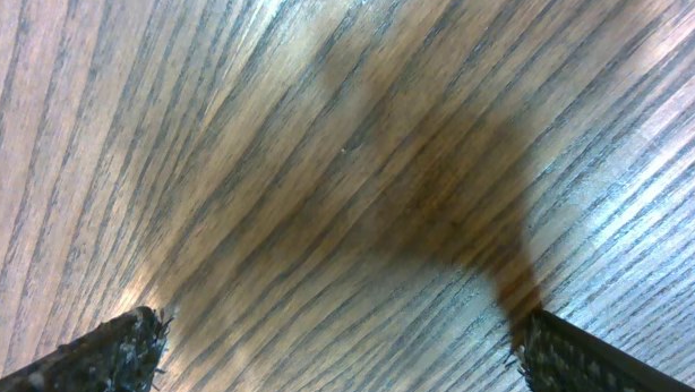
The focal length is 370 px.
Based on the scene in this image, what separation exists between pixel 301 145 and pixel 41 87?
6.6 centimetres

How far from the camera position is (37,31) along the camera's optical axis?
84 millimetres

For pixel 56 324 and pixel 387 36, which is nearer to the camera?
pixel 387 36

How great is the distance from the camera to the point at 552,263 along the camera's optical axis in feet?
0.291

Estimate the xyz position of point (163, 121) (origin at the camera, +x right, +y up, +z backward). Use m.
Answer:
(-0.044, 0.018, -0.088)

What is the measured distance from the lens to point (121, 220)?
0.100 metres

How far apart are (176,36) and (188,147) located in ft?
0.083

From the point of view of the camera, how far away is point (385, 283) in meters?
0.097

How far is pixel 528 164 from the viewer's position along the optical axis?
8.1 cm

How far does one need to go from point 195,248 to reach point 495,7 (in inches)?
3.62

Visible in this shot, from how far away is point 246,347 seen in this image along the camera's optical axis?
0.112m

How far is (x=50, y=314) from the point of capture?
117mm

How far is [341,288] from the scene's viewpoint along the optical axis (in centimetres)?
9.9

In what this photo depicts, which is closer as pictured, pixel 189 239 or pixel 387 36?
pixel 387 36

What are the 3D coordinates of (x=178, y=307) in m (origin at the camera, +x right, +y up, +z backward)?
(-0.050, -0.033, -0.109)

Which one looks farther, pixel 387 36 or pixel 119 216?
pixel 119 216

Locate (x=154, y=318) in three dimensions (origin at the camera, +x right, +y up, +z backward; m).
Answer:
(-0.048, -0.030, -0.091)

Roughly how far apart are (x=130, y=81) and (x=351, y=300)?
0.254 ft

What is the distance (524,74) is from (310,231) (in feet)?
0.197

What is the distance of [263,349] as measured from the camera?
0.111 meters
